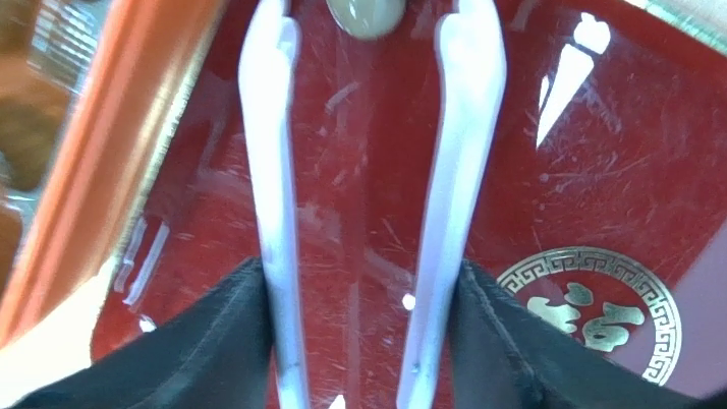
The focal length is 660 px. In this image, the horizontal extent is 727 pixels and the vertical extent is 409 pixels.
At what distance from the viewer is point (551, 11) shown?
15.3 cm

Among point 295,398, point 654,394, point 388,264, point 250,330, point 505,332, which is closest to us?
point 654,394

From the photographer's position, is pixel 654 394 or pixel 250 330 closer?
pixel 654 394

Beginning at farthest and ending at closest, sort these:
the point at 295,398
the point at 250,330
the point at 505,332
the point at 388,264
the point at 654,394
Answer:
the point at 388,264 > the point at 295,398 > the point at 250,330 > the point at 505,332 > the point at 654,394

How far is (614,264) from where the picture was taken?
0.565ft

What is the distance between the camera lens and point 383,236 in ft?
0.58

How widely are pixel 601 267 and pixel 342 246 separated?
0.07 m

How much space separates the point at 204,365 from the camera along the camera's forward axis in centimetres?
8.9

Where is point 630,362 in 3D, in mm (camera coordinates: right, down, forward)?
(74, 44, 181)

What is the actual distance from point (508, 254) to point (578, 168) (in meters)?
0.03

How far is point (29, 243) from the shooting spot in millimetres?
131

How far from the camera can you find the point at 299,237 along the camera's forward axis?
182 mm

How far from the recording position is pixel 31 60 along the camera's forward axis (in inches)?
6.70

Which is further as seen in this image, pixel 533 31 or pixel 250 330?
pixel 533 31

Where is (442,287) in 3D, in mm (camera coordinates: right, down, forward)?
(16, 17, 134)

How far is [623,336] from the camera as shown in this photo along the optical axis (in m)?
0.18

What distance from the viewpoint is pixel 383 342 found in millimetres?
189

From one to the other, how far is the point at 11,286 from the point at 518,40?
12.5 cm

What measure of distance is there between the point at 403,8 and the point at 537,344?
93 millimetres

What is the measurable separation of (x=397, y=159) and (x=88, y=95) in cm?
8.0

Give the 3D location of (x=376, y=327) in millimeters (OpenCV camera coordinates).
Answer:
(4, 35, 188)

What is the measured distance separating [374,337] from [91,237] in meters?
0.08

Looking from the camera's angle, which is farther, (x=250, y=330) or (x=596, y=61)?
(x=596, y=61)
